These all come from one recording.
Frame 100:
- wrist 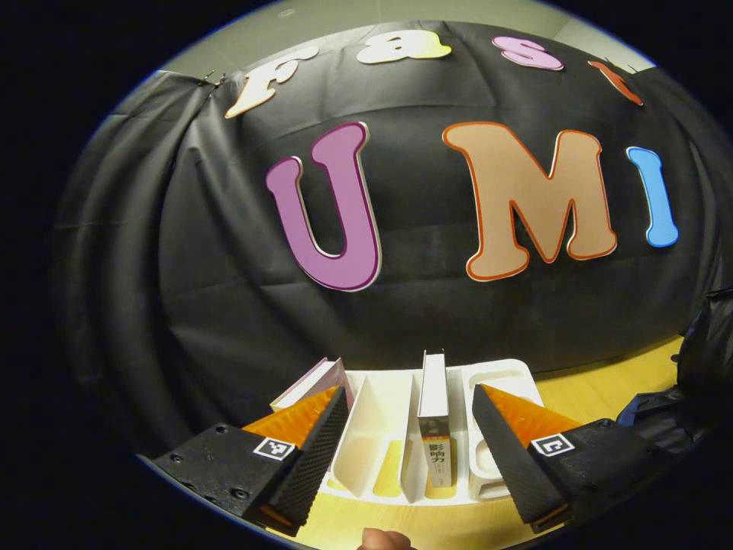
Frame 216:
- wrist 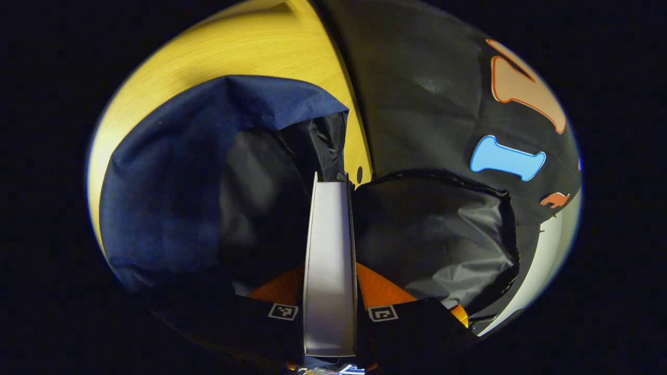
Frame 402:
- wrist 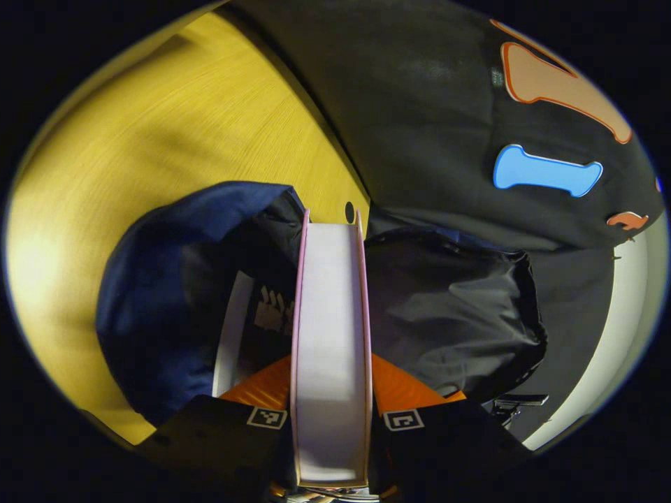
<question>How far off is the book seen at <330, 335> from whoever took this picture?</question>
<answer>10.5 centimeters</answer>
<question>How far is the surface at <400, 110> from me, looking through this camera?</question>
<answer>28.3 centimeters</answer>
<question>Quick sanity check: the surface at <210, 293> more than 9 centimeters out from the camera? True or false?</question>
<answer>true</answer>
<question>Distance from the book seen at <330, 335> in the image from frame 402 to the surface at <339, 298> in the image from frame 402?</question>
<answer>2.3 centimeters</answer>
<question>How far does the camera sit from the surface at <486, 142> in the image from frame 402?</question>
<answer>28.6 centimeters</answer>
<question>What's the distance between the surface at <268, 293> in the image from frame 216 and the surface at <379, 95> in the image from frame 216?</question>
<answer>44.2 centimeters</answer>
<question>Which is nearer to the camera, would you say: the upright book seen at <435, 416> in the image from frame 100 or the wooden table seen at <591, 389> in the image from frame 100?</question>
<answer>the upright book</answer>
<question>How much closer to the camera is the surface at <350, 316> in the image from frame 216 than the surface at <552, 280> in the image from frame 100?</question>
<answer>30.6 centimeters</answer>
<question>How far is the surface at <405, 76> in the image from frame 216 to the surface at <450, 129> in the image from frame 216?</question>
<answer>18.9 centimeters</answer>
